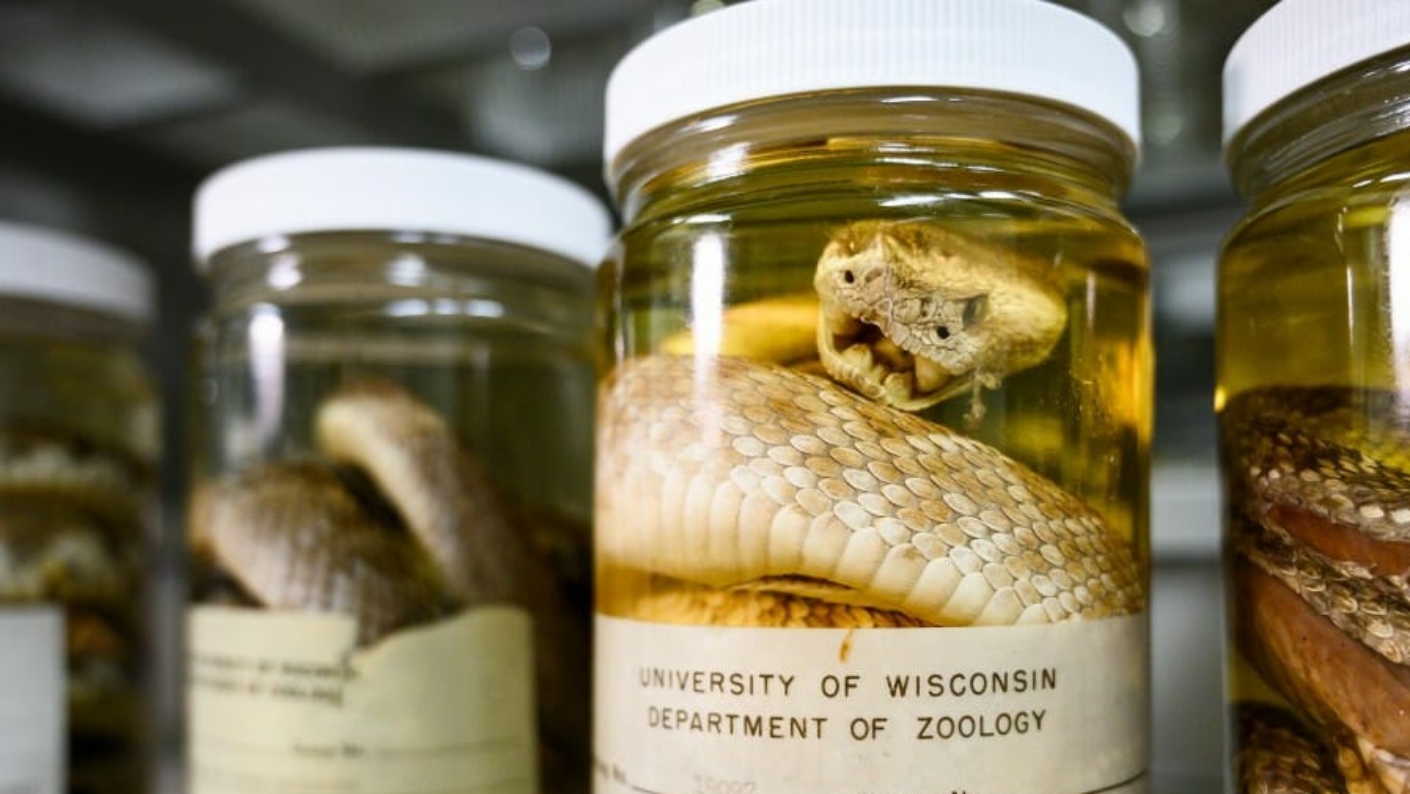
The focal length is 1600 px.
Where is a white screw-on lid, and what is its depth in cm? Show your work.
Location: (396, 200)
Endpoints: (200, 194), (602, 206)
Span in the image = sqrt((602 - 200)**2 + (206 - 194)**2) = 402 px
Real span ~ 11.1 cm
Depth = focal length * real span / span in the image = 1600 * 11.1 / 402 = 44.2 cm
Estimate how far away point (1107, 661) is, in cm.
35.8
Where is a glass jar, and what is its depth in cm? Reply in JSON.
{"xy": [389, 576], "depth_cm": 42.9}
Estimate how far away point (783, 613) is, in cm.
34.7
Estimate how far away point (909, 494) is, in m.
0.34
